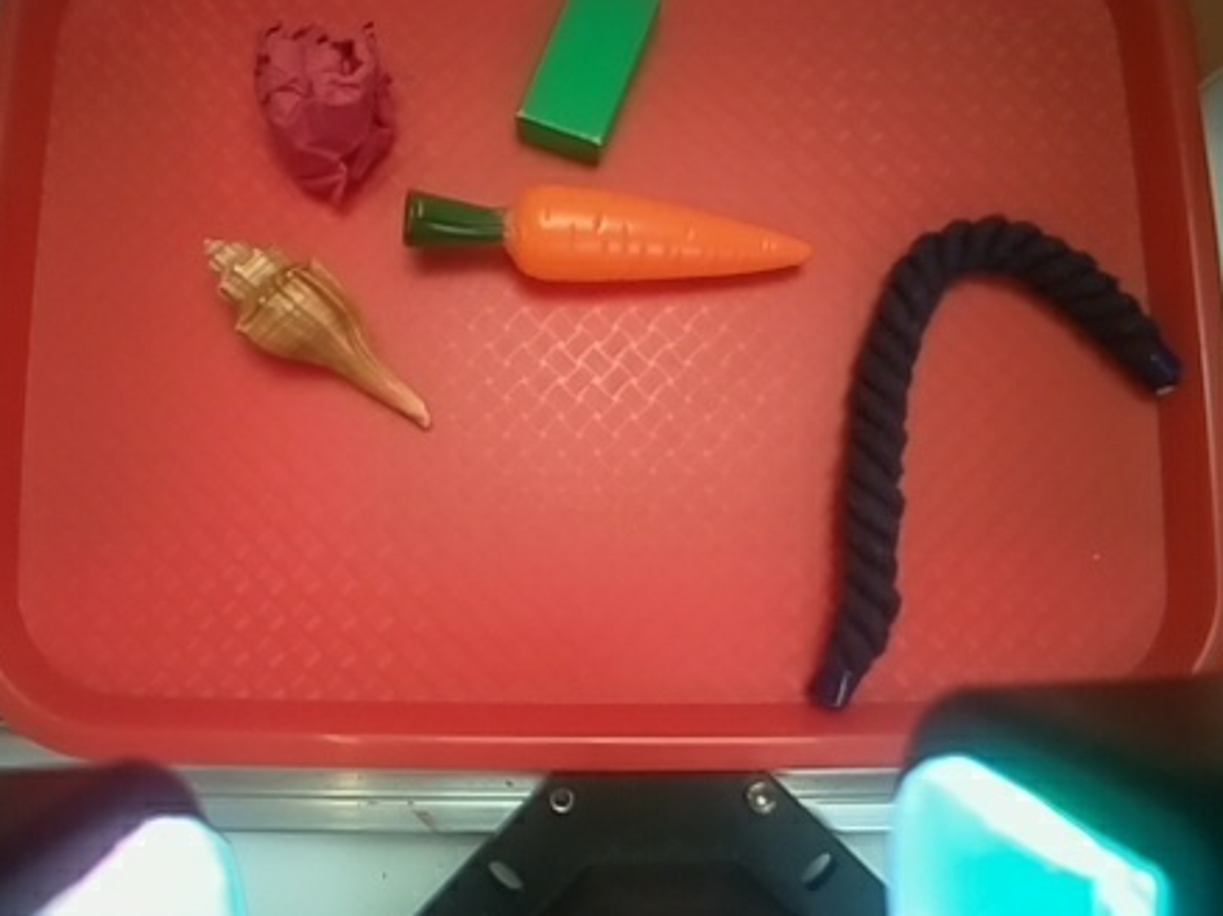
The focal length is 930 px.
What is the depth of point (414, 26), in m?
0.305
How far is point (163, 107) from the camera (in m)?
0.302
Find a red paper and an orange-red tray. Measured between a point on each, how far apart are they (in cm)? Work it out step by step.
Red paper: pixel (325, 107), depth: about 25.8 cm
Orange-red tray: pixel (557, 601), depth: about 28.6 cm
Offset in the image plane: about 15.7 cm
Depth offset = 28.6 - 25.8 = 2.8 cm
Total distance = sqrt(offset in the image plane^2 + depth offset^2) = sqrt(15.7^2 + 2.8^2) = 15.9 cm
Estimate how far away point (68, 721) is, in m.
0.272
